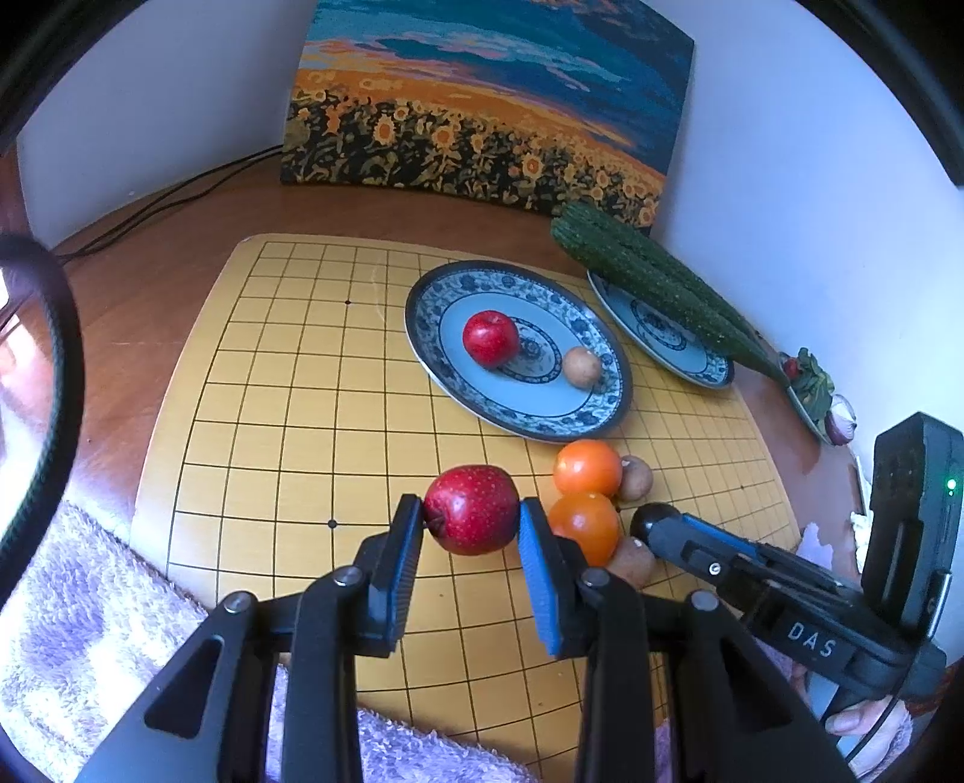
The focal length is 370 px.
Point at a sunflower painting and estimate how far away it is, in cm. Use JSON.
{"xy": [530, 104], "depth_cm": 30.2}
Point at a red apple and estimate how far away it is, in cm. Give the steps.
Pixel: (470, 506)
Endpoints: (423, 510), (519, 510)
Size in pixels = 519 - 423 = 96 px
Real size ≈ 3.0 cm
Distance from the camera = focal length · real size / size in pixels = 370 · 3.0 / 96 = 11.6 cm
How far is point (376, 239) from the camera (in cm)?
26.4
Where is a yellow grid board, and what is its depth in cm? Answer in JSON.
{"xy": [302, 414], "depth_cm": 15.8}
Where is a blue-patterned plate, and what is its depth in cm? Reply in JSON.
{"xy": [527, 398], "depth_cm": 19.9}
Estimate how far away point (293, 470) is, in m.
0.142
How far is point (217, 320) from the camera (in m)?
0.172
